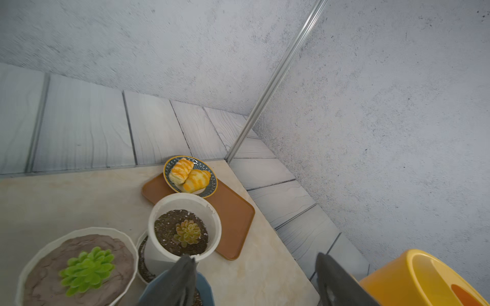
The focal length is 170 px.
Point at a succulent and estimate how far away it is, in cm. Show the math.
Location: (89, 269)
Endpoints: (81, 252), (94, 288)
Span in the image = sqrt((94 - 81)^2 + (288 - 252)^2) = 38 px
True span ≈ 5.8 cm
Depth = focal length * true span / span in the image = 170 * 5.8 / 38 = 25.9 cm
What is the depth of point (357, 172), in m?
0.607
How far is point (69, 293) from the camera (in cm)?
25.3
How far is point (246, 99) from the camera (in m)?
0.763
